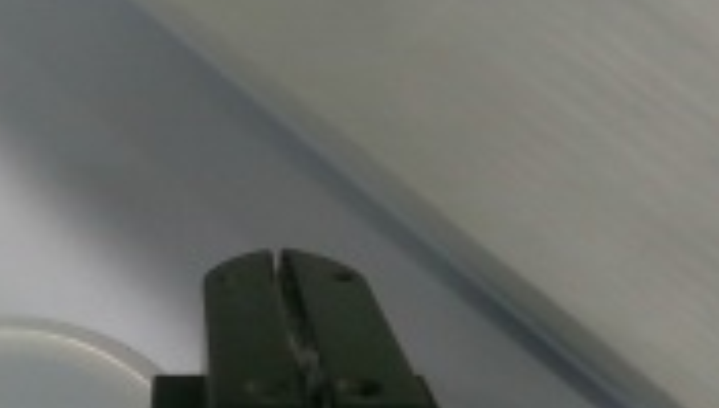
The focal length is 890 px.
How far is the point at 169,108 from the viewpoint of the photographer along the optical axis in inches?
7.47

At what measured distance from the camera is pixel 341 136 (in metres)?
0.18

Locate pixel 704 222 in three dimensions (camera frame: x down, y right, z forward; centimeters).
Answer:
(0.4, 6.6, 18.8)

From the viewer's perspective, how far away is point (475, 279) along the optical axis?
18.7cm

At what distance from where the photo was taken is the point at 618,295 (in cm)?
17.9

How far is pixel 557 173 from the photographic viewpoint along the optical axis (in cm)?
18.6

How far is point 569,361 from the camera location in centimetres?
18.6

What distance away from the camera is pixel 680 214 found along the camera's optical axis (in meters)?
0.19

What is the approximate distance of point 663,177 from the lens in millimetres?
190

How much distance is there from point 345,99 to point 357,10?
0.02 m

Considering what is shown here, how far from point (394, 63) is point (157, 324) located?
72 mm

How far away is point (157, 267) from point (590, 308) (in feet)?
0.28

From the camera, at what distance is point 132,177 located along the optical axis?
18.3 centimetres

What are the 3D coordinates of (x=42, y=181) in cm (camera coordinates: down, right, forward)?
(-0.5, -6.6, 17.9)

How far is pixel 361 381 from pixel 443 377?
0.334ft

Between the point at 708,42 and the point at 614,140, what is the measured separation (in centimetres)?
3.2

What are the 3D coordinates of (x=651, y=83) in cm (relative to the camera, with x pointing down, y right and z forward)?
(-2.4, 5.8, 19.7)

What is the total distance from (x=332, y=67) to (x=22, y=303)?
7.9 cm
